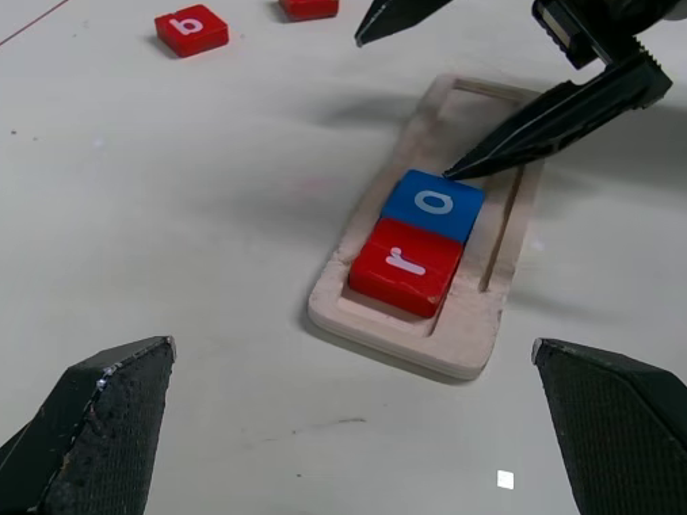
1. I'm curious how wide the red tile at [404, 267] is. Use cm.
3.1 cm
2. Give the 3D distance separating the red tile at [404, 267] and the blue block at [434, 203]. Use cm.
3.8 cm
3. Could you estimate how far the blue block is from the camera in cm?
20.1 cm
